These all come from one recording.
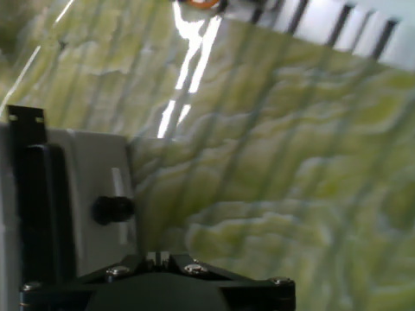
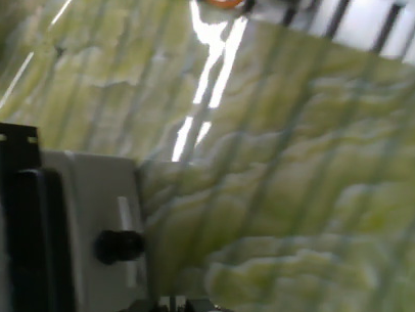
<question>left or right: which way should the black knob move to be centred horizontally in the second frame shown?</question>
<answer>right</answer>
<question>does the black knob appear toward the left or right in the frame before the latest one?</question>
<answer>left</answer>
